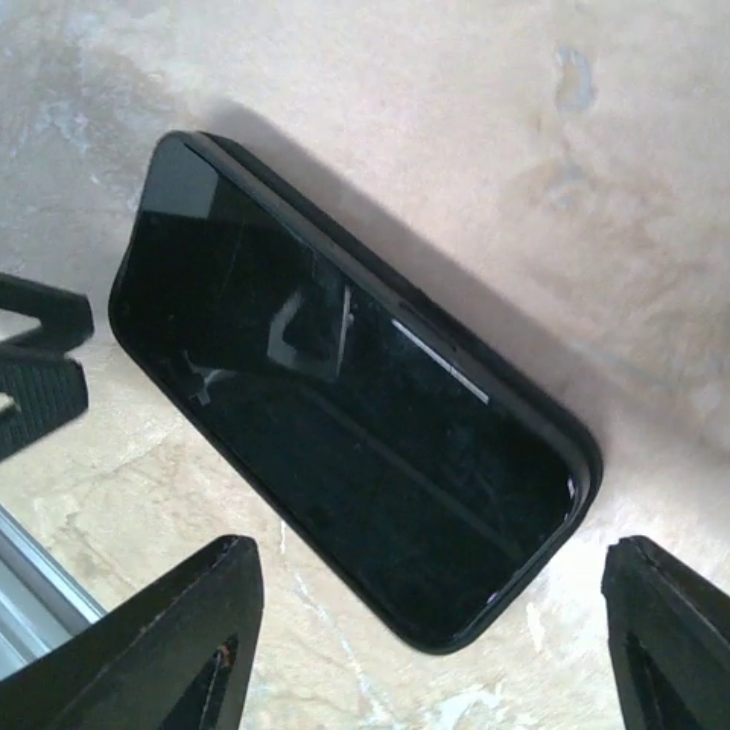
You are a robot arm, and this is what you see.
(1) In this image, is the phone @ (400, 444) less than 4 in from the tips of the fingers?
A: No
B: Yes
Solution: B: Yes
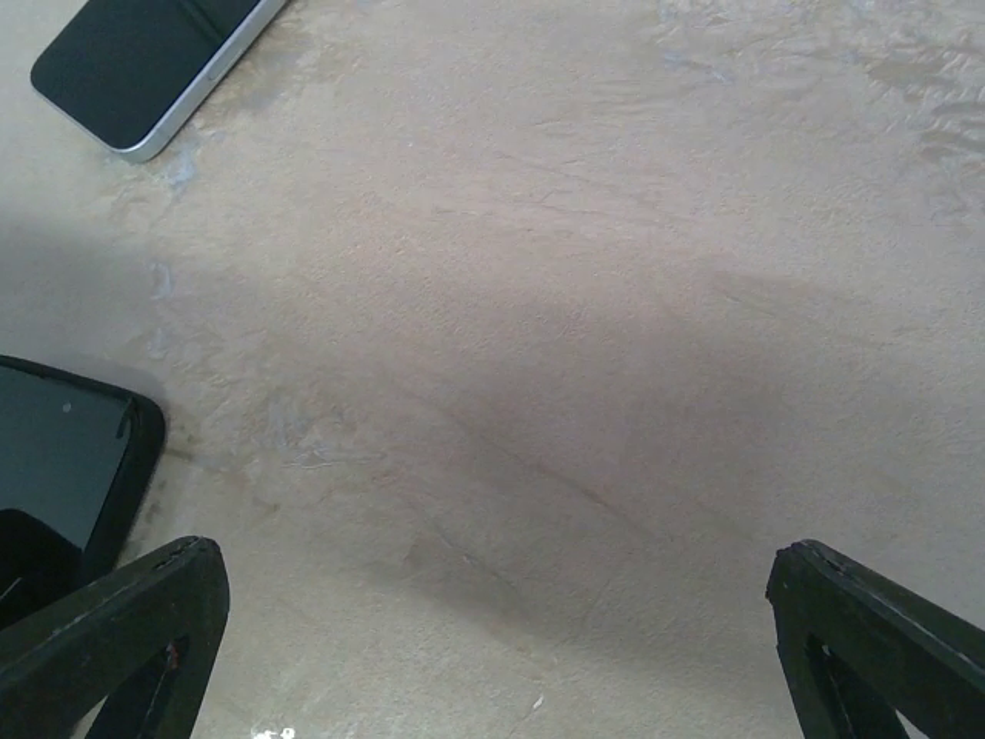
(2) In this image, is the phone @ (131, 65) less than 5.5 in from the tips of the fingers?
A: Yes
B: No
Solution: B: No
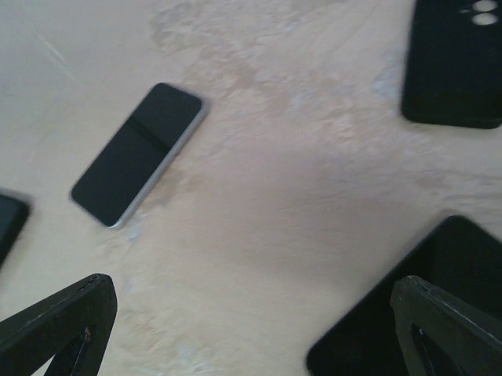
(3) In this image, is the black phone case @ (452, 88) less than 15 in from the tips of the fingers?
A: Yes
B: No
Solution: A: Yes
